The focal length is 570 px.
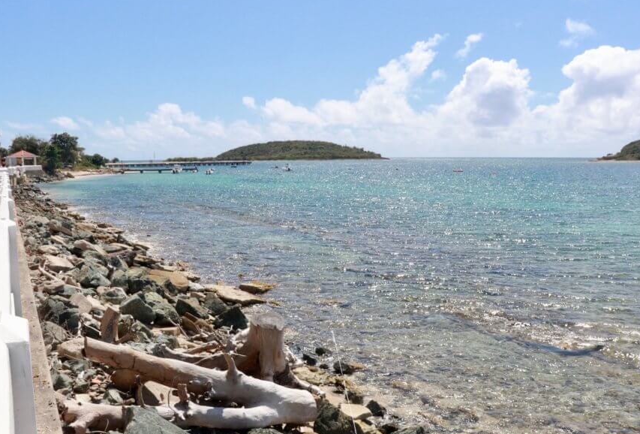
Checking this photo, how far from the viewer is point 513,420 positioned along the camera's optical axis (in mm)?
8309

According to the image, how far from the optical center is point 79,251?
15.6 metres

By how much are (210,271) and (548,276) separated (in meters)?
10.8

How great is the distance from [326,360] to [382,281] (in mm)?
6678

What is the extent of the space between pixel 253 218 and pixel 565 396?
1082 inches

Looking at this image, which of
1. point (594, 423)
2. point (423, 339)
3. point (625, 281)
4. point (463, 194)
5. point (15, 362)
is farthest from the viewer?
point (463, 194)

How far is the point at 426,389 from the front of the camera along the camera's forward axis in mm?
9337

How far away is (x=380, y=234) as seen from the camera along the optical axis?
91.5 ft

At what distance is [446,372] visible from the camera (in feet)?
32.9

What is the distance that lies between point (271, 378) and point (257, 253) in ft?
49.9

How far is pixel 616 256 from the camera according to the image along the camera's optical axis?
21.7 meters

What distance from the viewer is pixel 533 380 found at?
31.9 ft

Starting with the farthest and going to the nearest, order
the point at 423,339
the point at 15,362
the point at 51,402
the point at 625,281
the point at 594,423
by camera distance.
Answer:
the point at 625,281 → the point at 423,339 → the point at 594,423 → the point at 51,402 → the point at 15,362

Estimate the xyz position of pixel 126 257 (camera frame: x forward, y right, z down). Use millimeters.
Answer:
(17214, -5821, 1212)

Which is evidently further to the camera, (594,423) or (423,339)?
(423,339)

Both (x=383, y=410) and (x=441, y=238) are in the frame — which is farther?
(x=441, y=238)

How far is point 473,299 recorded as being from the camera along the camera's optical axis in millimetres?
14799

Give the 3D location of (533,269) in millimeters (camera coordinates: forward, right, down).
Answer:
(18863, 7033, 1750)

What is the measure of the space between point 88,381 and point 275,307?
8.17 meters

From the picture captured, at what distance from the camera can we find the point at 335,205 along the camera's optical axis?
151 feet

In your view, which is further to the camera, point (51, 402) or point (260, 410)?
point (260, 410)

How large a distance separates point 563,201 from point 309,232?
31.2 metres

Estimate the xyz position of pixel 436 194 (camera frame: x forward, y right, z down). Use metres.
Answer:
(62.23, 12.62, -2.46)
